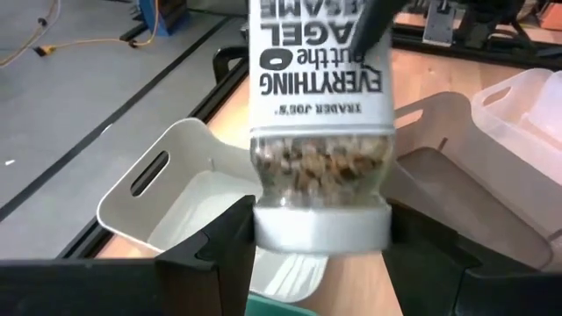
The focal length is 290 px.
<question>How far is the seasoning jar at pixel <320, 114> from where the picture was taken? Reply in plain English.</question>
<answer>Roughly 8.3 centimeters.</answer>
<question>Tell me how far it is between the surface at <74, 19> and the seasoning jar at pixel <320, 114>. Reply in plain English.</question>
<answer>It's about 366.8 centimeters.</answer>
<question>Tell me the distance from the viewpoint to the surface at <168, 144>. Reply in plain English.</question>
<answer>Roughly 30.2 centimeters from the viewpoint.</answer>
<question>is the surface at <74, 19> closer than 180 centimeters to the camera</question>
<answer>nope</answer>
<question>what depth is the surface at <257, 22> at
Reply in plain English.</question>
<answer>Its depth is about 8.7 centimeters.</answer>
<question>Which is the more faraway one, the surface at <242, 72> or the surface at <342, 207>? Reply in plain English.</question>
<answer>The farther one is the surface at <242, 72>.</answer>
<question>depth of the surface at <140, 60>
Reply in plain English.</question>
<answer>Somewhere near 223.2 centimeters.</answer>
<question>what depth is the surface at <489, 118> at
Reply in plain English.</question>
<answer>Maybe 30.5 centimeters.</answer>
